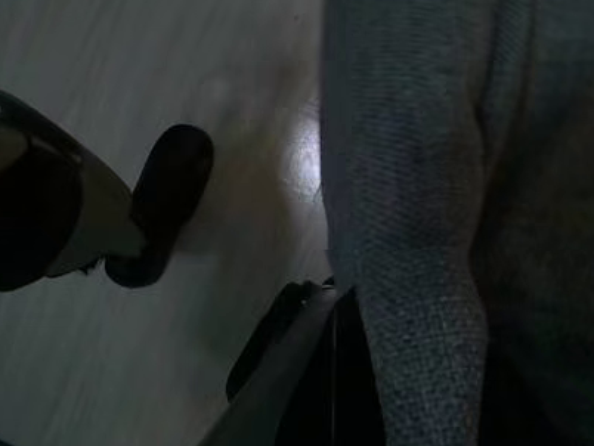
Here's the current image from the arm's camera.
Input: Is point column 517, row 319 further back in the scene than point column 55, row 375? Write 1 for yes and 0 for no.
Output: 0
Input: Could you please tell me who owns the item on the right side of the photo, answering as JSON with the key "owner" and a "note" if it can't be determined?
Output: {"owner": null, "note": "The photo doesn't show who owns it."}
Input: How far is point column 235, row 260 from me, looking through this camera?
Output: 653 mm.
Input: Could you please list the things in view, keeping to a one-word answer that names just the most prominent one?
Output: Fabric
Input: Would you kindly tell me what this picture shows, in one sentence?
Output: It is a dim view of a piece of grey woven fabric on the right above a pale floor, with dark objects at the left and the bottom.
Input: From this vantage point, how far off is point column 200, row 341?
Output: 662 mm.
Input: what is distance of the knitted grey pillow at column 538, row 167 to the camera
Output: 110 mm.
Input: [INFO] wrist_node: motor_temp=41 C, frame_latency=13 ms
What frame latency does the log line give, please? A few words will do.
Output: 13 ms
